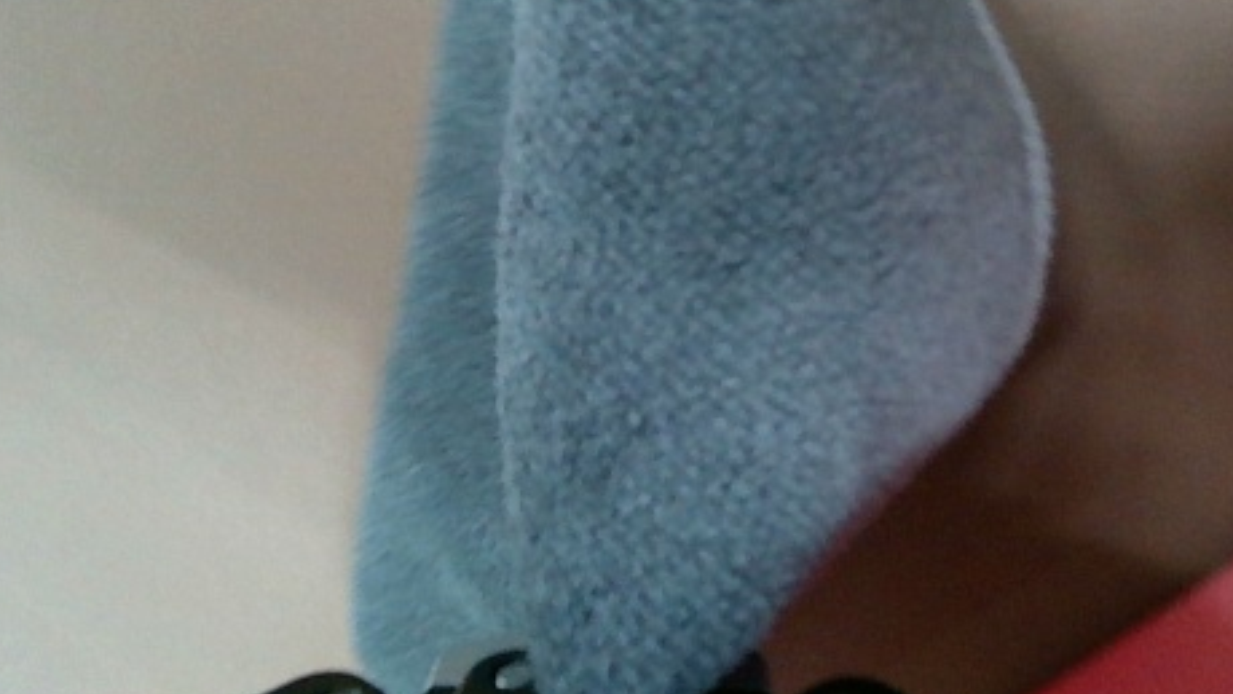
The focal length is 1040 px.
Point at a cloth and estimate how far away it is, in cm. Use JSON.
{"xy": [730, 223], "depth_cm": 14.2}
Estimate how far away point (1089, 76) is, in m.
0.143
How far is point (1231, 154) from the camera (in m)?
0.140
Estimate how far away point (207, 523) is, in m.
0.251
